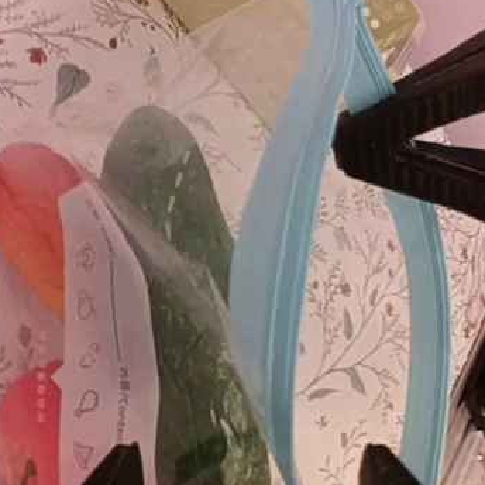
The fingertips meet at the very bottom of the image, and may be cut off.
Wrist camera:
Query: To center the gripper on the light blue zipper strip at (x=415, y=216), go left or right?
Result: right
Query: on the wrist cam picture how far up or down is the light blue zipper strip at (x=415, y=216) from where the fingers aim
No need to be exact. Don't use digits.
Result: three centimetres up
Query: At what distance from the camera does the light blue zipper strip at (x=415, y=216) appear? No need to be exact. Don't use digits.
Result: fourteen centimetres
